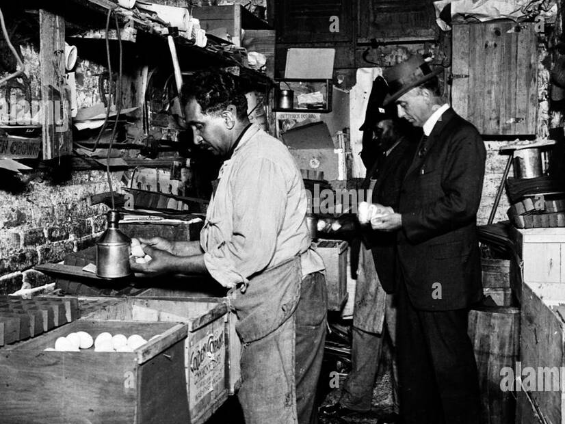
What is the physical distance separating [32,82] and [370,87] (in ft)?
11.5

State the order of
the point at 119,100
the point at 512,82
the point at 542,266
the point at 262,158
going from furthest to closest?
the point at 512,82, the point at 542,266, the point at 119,100, the point at 262,158

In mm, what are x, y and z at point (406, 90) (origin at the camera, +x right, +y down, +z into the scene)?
(717, -700, 3742)

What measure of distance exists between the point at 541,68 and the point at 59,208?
419 centimetres

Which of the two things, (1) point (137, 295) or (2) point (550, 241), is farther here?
(2) point (550, 241)

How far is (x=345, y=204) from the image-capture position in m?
5.28

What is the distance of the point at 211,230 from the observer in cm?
289

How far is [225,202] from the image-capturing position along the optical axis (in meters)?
2.80

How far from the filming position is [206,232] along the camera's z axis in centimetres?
293

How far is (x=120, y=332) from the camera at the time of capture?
8.20 feet

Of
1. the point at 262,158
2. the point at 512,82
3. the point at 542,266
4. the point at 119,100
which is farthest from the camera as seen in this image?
the point at 512,82

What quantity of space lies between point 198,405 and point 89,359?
2.21 ft

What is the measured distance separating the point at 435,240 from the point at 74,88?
2.06 meters

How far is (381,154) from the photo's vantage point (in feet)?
16.7

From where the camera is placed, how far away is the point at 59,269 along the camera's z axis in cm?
306

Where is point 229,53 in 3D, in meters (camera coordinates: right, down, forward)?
(-0.37, -1.12, 4.68)

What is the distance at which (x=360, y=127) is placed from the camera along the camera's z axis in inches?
225

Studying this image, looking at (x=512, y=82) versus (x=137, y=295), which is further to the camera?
(x=512, y=82)

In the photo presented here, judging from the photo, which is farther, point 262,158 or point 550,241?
point 550,241

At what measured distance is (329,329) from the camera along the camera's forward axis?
516 centimetres

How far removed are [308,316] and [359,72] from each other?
11.8ft

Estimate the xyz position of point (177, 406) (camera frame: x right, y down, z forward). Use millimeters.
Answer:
(-350, 654, 2204)

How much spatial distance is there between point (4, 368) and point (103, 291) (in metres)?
1.12
